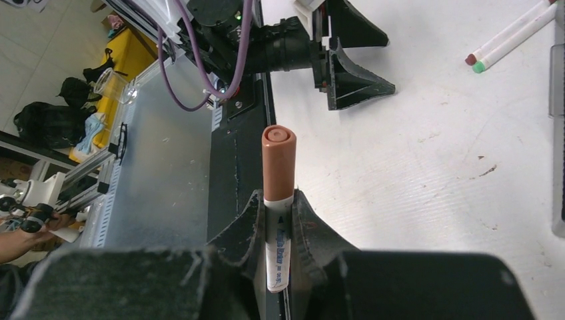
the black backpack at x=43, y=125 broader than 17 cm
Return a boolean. true
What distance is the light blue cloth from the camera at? ~218.6 cm
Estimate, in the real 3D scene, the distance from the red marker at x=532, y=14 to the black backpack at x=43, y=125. ~278.0 cm
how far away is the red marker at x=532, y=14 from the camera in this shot ~31.0 cm
